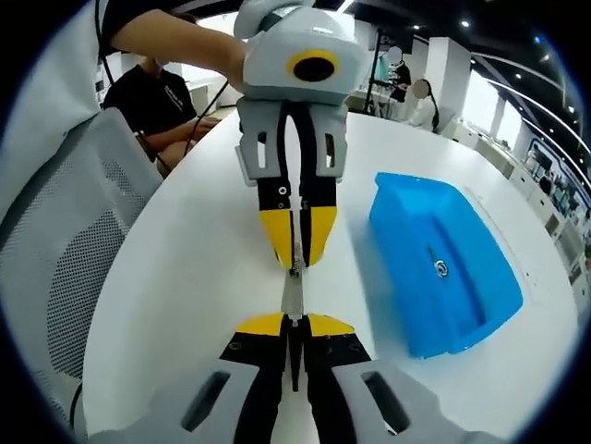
<question>Which is nearest the camera out of pixel (211, 80) and pixel (340, 70)?</question>
<answer>Looks like pixel (340, 70).</answer>
<question>Determine whether pixel (294, 198) or pixel (395, 94) is closer to the camera.</question>
<answer>Pixel (294, 198) is nearer the lens.</answer>
<question>Estimate the camera's range to pixel (413, 110). (in centimetres)</question>
<answer>It's 146.2 centimeters away.</answer>
<question>Give me the depth of pixel (440, 333). (in centimetres)</question>
<answer>Close to 7.9 centimeters.</answer>
